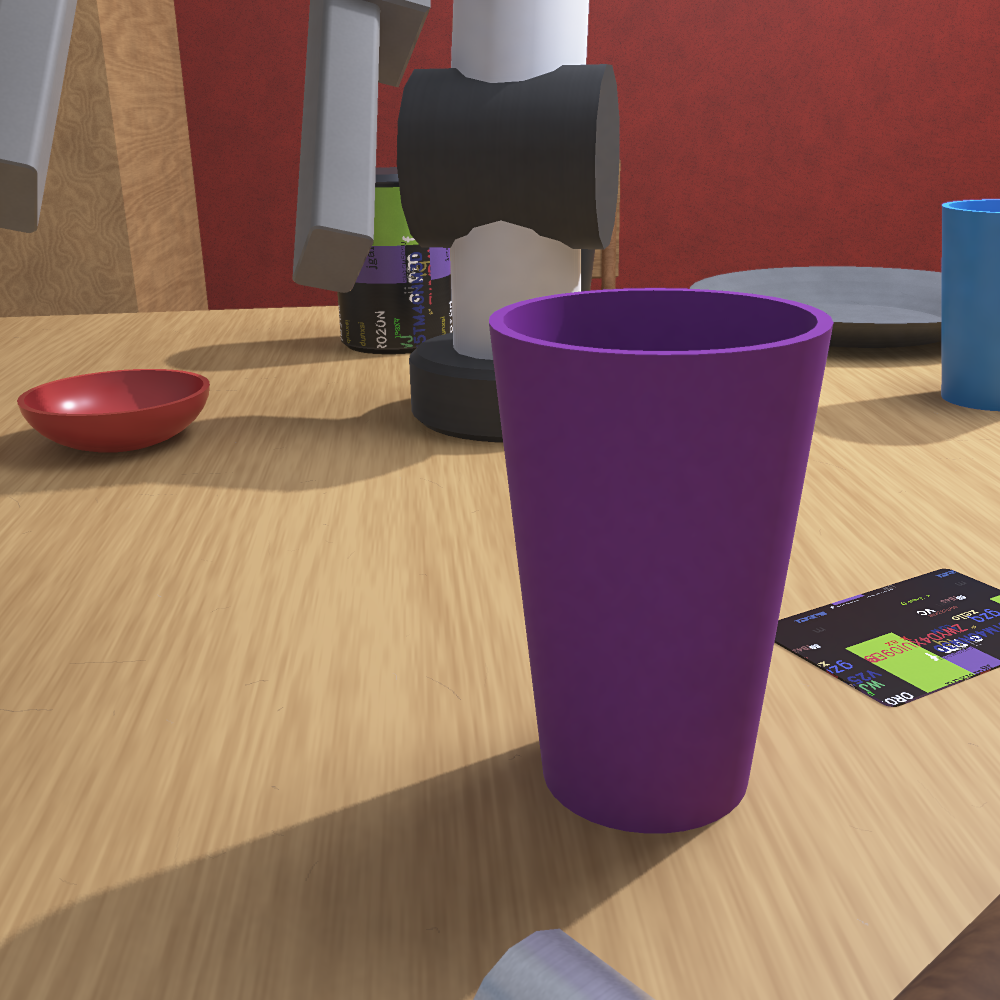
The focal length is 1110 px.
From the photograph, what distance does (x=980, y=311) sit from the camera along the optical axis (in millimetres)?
541

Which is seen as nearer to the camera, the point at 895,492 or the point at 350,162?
the point at 350,162

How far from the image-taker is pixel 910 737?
28.2 cm

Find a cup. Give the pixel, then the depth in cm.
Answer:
(654,533), 21.5 cm

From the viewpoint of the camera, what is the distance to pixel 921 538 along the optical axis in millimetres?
404

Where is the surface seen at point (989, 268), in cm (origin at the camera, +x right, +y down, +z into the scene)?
(23.4, -11.1, 53.1)

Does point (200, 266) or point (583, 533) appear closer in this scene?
point (583, 533)

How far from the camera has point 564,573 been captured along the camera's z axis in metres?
0.23

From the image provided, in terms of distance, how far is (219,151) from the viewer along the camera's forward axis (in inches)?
102.21

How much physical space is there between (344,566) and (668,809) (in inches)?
7.03

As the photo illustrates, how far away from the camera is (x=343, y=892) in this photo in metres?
0.23

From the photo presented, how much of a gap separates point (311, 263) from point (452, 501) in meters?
0.22

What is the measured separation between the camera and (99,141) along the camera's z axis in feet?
4.89

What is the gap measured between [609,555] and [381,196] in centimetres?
49.7

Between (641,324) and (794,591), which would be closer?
(641,324)

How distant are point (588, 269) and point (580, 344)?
0.54 meters

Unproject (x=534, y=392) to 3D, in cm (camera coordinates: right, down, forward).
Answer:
(0.7, -2.1, 21.6)

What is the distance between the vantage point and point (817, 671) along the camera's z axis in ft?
1.03
